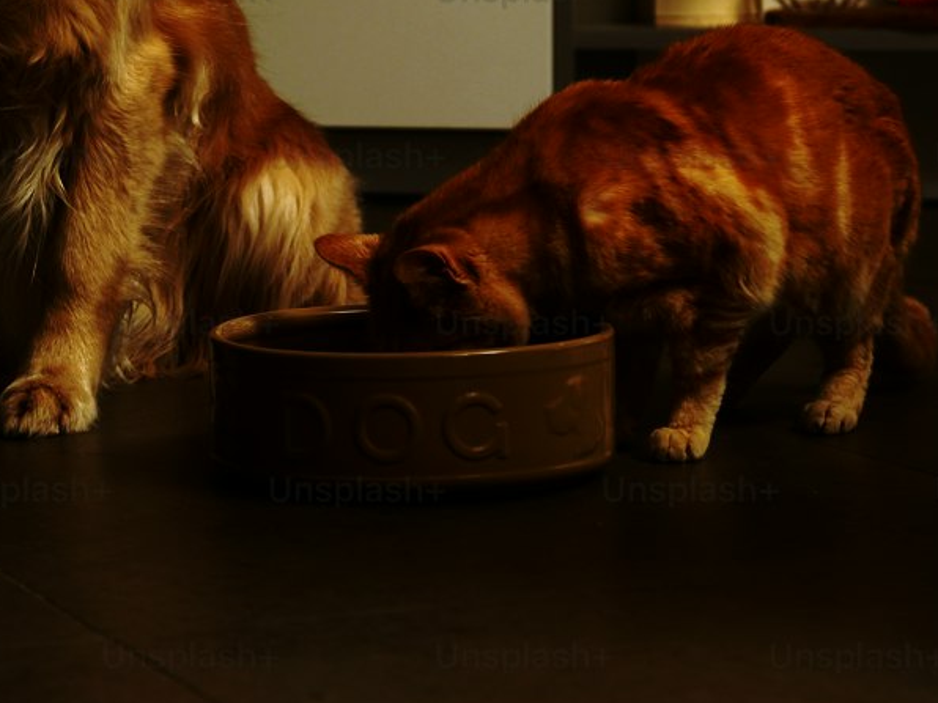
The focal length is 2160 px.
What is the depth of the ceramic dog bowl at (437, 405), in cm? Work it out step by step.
Edges: (212, 402), (614, 402)
True span ≈ 31.2 cm
Span in the image = 614 - 212 = 402 px
Distance = focal length * true span / span in the image = 2160 * 31.2 / 402 = 167.6 cm
